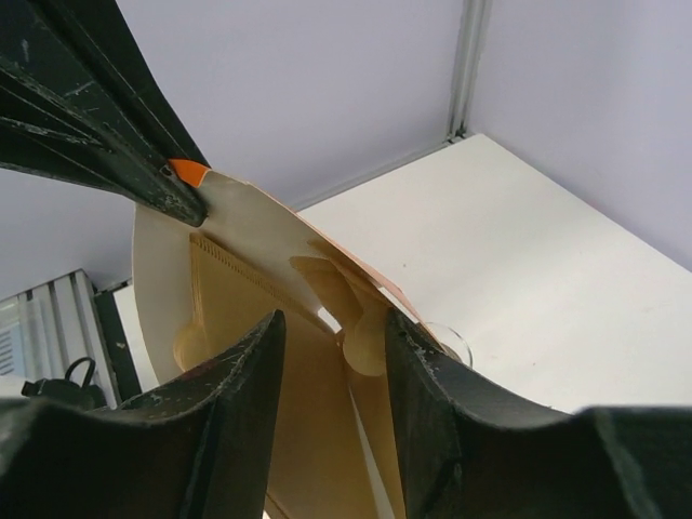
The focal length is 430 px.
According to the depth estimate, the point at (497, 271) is 60 cm from the camera.
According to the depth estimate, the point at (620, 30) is 54 cm from the camera.
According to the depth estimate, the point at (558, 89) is 65 cm from the camera.
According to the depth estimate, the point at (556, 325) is 54 cm from the camera.
